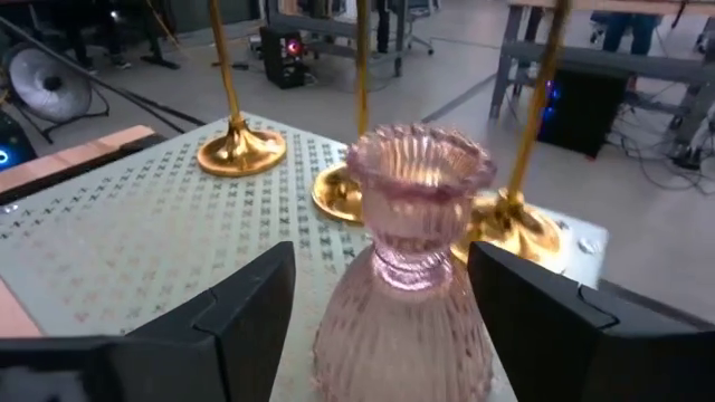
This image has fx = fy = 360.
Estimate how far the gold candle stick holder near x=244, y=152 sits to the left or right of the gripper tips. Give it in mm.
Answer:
94 left
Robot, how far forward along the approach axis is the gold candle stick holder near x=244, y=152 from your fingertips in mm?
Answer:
167
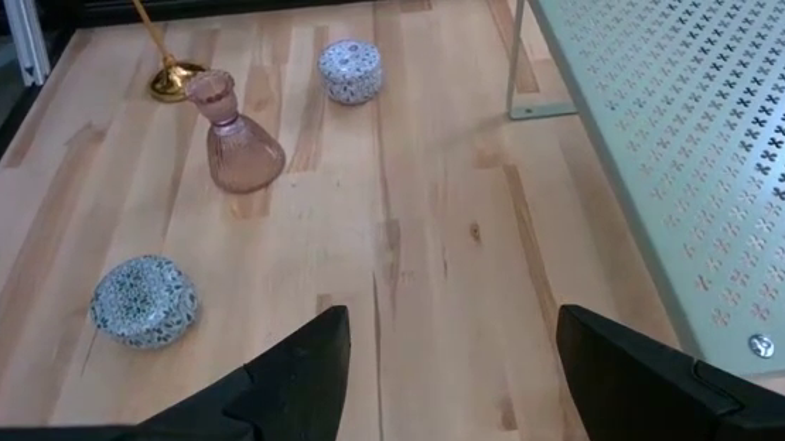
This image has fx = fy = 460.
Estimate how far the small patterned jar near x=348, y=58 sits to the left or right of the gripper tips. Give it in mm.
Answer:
82 left
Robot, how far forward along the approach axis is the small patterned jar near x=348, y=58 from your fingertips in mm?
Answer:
384
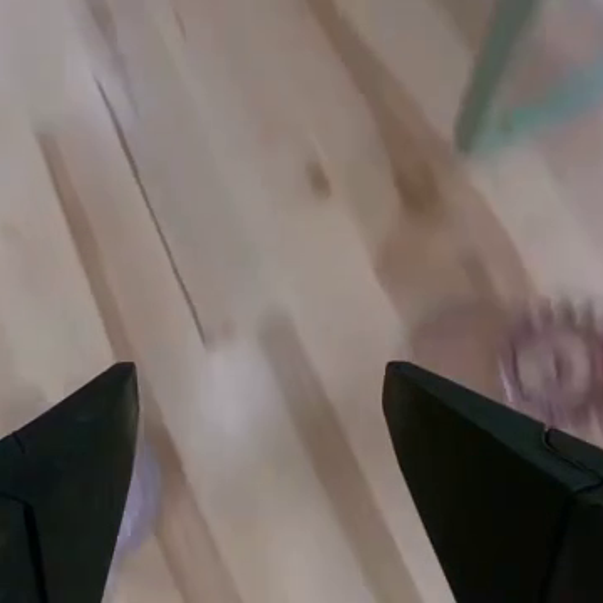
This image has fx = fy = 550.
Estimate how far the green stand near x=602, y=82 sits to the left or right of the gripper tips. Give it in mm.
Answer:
160 right
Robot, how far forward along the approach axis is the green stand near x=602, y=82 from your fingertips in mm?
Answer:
167
